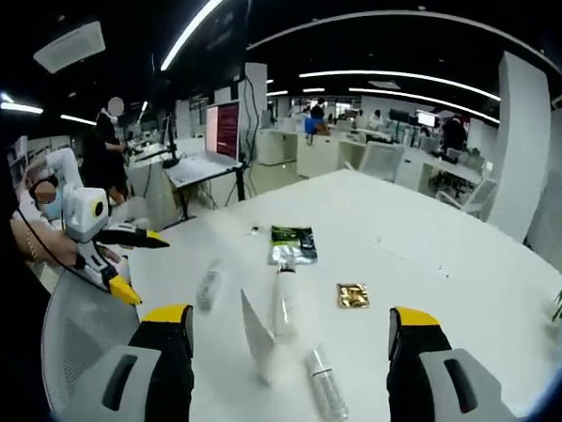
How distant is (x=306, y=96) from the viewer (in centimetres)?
522.4

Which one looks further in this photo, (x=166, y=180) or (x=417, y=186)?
(x=417, y=186)

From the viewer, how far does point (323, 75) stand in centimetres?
473.3

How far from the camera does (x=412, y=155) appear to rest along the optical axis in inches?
77.91

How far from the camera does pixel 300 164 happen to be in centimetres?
328.6

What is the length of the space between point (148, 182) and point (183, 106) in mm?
3618

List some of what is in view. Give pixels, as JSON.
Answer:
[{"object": "clear bottle", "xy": [325, 384]}]

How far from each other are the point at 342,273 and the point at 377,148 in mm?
1533

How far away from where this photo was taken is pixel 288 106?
17.497ft

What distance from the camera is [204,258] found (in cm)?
46.1

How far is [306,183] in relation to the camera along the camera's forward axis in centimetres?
93.0

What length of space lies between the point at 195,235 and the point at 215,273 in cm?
21.7

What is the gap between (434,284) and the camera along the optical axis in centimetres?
34.9

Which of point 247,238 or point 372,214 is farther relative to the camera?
point 372,214

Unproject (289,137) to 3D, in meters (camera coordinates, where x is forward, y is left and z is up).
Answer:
(3.906, -0.179, 1.514)

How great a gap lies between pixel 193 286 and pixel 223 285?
6.9cm

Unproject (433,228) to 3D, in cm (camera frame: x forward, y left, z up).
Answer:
(56.1, -55.1, -6.1)
